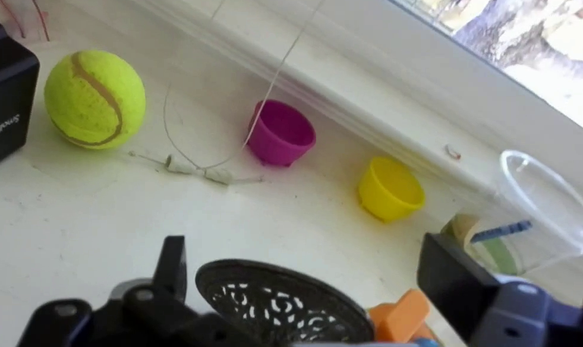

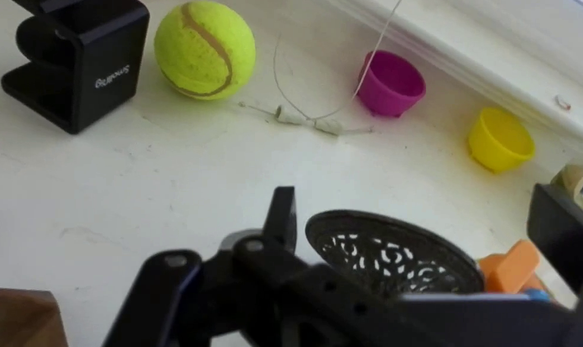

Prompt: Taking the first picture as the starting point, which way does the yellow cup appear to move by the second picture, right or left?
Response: right

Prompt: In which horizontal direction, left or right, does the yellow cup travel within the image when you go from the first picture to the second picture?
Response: right

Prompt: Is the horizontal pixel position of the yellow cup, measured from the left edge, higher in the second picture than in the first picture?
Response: yes

